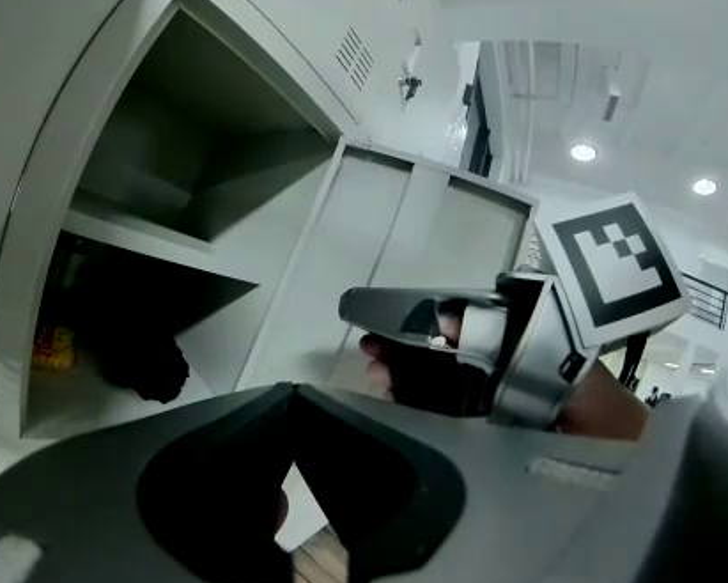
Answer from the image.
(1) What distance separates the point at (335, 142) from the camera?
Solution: About 31.4 cm.
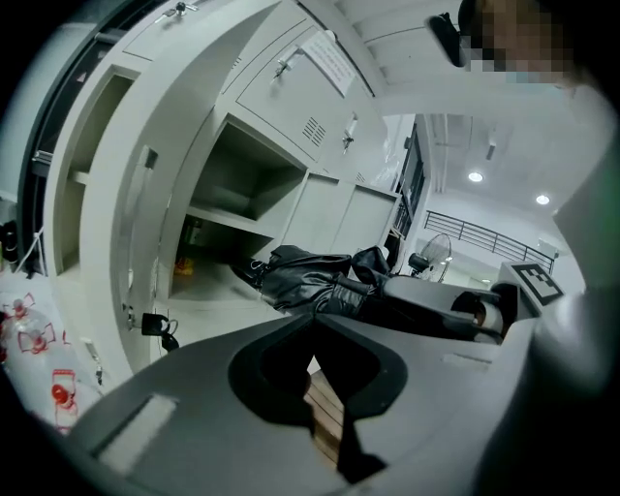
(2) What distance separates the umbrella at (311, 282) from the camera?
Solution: About 15.3 cm.
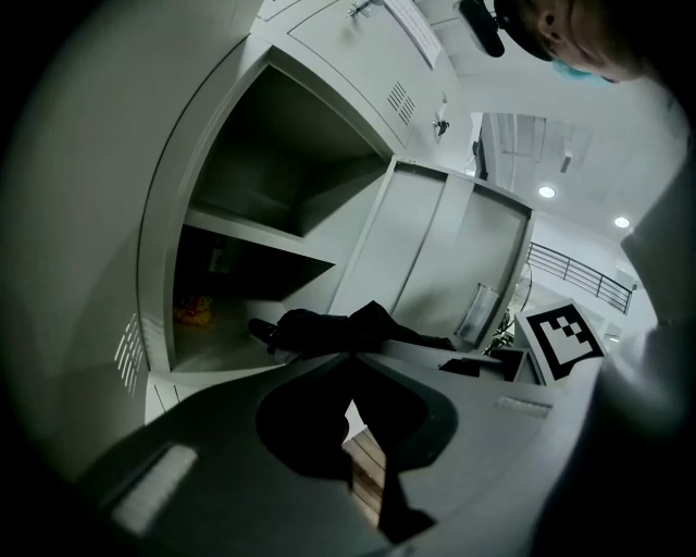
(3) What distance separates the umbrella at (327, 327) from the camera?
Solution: About 19.2 cm.
